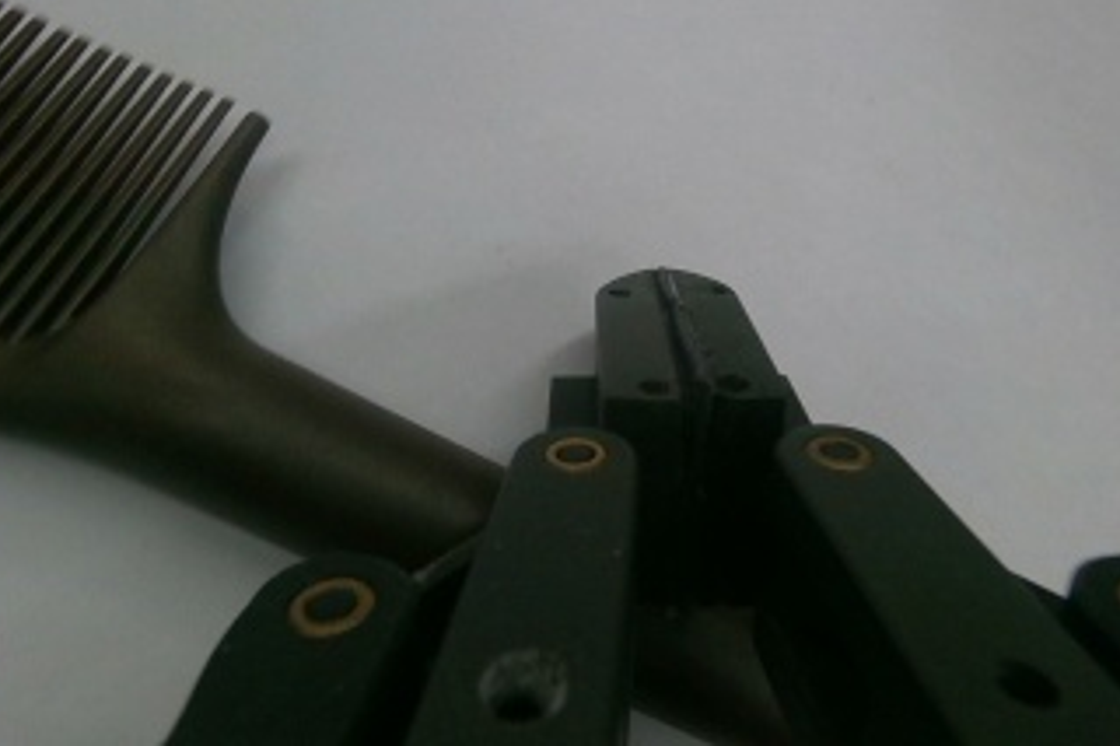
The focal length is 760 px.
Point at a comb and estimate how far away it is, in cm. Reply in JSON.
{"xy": [43, 162], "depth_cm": 8.3}
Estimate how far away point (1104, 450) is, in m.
0.135
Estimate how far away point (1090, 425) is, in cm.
13.6
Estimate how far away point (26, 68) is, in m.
0.086
